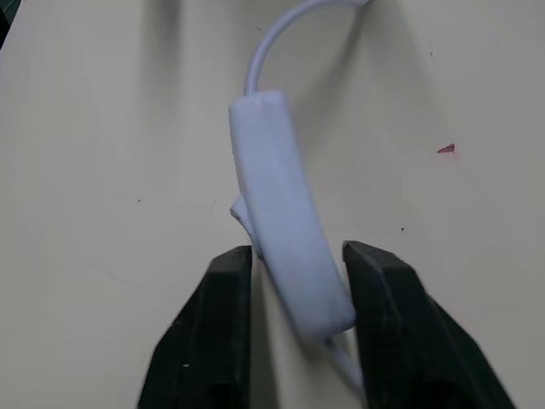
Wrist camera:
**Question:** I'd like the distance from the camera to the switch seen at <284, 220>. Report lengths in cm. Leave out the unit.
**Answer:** 8.8

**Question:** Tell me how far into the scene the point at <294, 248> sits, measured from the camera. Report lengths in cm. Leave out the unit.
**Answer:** 8.6

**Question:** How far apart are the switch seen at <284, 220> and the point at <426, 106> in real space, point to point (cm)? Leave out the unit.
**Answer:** 9.0

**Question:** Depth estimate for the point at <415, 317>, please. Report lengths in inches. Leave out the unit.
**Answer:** 2.7

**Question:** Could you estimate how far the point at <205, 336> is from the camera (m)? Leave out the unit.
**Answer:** 0.067

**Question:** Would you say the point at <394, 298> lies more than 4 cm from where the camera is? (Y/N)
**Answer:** Y

